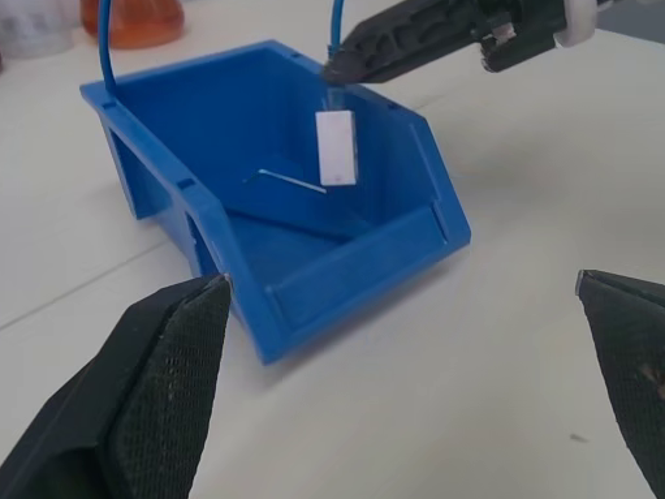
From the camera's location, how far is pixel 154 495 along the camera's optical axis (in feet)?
0.22

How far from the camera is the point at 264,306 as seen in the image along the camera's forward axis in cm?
21.8

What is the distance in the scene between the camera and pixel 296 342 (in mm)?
225

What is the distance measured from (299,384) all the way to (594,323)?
0.17 m

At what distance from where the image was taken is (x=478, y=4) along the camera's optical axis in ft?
0.74

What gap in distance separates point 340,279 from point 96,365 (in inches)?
6.78

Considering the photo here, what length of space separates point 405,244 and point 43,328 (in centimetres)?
19.8

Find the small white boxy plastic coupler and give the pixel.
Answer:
[335,147]

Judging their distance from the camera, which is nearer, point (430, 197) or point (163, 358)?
point (163, 358)

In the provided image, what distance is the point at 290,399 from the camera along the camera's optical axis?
241 millimetres

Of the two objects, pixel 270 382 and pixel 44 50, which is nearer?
pixel 270 382

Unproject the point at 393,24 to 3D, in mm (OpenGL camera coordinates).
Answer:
(29, 106, -237)

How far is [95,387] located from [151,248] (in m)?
0.27

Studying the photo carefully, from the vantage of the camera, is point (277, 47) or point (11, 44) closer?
point (277, 47)

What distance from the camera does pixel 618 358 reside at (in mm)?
85

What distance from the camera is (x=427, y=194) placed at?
0.27 m

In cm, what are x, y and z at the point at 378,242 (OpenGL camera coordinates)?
(2.2, 0.3, -24.8)

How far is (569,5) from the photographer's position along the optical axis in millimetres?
217
